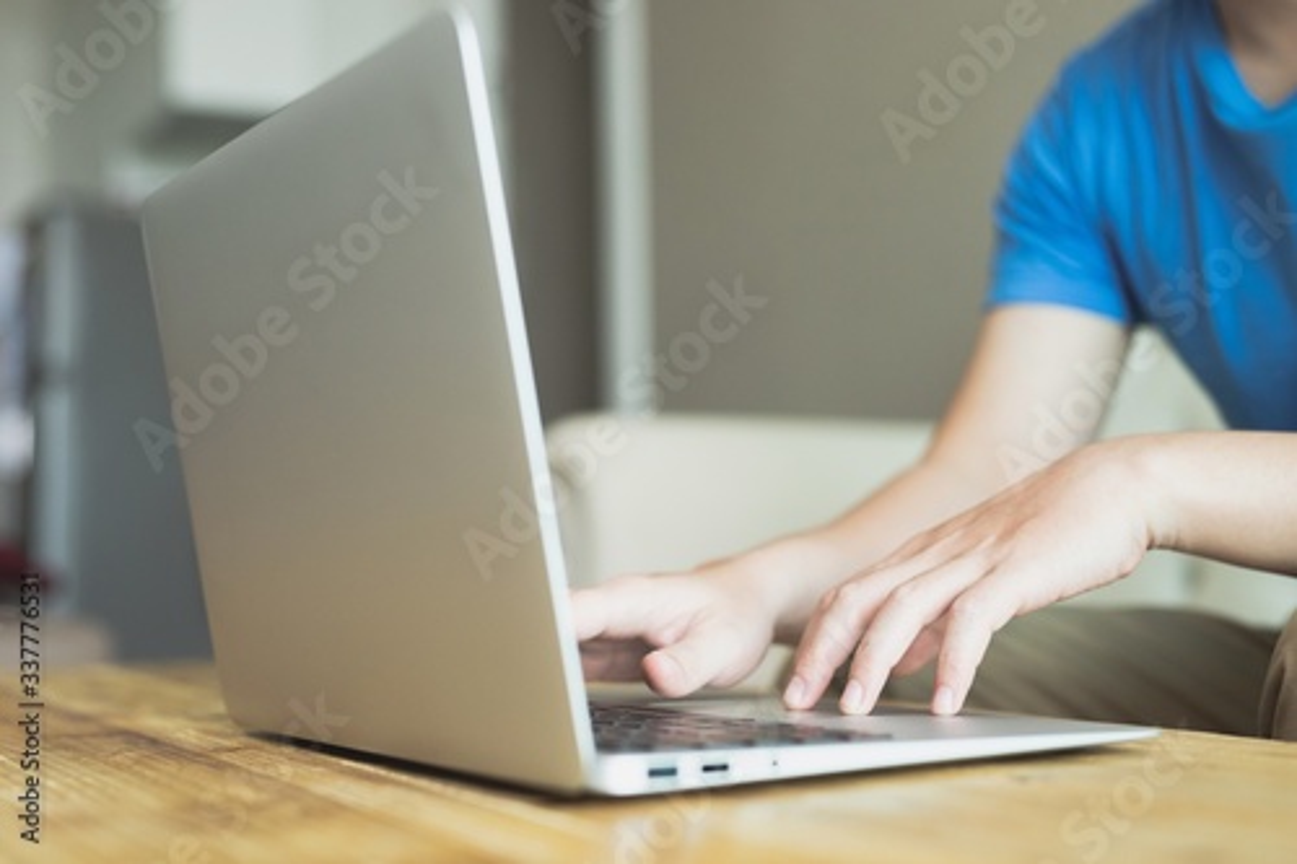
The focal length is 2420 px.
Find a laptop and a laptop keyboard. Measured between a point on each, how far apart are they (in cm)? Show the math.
Laptop: pixel (424, 465), depth ≈ 73.1 cm
Laptop keyboard: pixel (704, 730), depth ≈ 76.9 cm
Difference across the image ≈ 12.0 cm
Depth difference = 76.9 − 73.1 = 3.8 cm
Distance = √(difference across the image² + depth difference²) = √(12.0² + 3.8²) = 12.6 cm
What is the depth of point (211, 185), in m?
0.84
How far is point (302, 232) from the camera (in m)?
0.78
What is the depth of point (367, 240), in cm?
74.8
